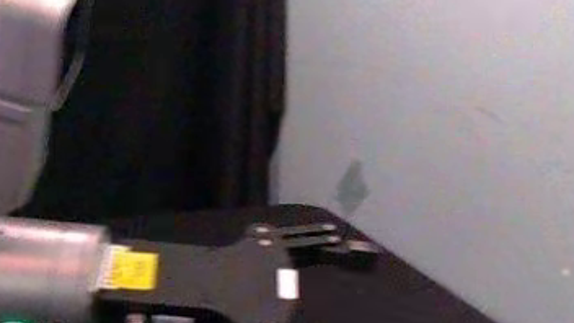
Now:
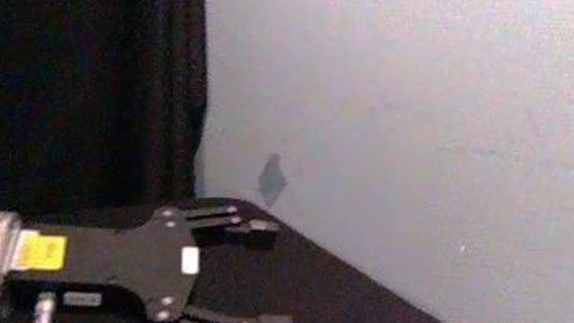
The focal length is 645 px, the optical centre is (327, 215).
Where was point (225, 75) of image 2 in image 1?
[306, 77]
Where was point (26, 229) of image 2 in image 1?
[116, 244]
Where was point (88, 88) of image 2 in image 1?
[168, 89]
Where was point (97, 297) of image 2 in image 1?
[188, 321]
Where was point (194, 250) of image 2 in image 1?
[292, 273]
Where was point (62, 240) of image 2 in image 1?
[153, 258]
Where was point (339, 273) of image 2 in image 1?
[425, 288]
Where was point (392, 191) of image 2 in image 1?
[485, 204]
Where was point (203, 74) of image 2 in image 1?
[282, 75]
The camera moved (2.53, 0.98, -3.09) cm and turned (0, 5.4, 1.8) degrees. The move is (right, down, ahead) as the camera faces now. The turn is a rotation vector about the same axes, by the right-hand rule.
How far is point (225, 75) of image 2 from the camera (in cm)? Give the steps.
Match in image 1: (306, 77)
Lens distortion: small
Corrected for the turn = (306, 77) rotated by (0, -5.4, -1.8) degrees = (240, 78)
Disparity in x = 240 − 225 = 15 px
Pixels from centre = 240 − 327 = -87 px
Depth = (focal length × move right − pixels from centre × move ahead) ÷ disparity = (645 × 2.53 − (-87) × (-3.09)) ÷ 15 = (1631.85 − 268.83) ÷ 15 = 1363.02 ÷ 15 = 90.9 cm
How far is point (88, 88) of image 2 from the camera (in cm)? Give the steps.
Match in image 1: (168, 89)
Lens distortion: small
Corrected for the turn = (168, 89) rotated by (0, -5.4, -1.8) degrees = (98, 92)
Disparity in x = 98 − 88 = 10 px
Pixels from centre = 98 − 327 = -229 px
Depth = (focal length × move right − pixels from centre × move ahead) ÷ disparity = (645 × 2.53 − (-229) × (-3.09)) ÷ 10 = (1631.85 − 707.61) ÷ 10 = 924.24 ÷ 10 = 92.4 cm
